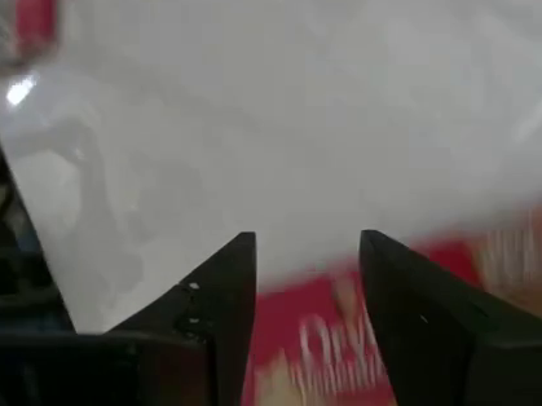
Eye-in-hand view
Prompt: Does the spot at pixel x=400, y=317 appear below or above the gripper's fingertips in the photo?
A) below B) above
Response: A

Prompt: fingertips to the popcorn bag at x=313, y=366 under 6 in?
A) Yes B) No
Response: A

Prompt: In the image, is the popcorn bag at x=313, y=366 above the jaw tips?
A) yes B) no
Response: B

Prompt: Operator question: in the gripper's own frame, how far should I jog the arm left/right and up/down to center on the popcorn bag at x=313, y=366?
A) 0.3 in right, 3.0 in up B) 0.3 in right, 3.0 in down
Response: B

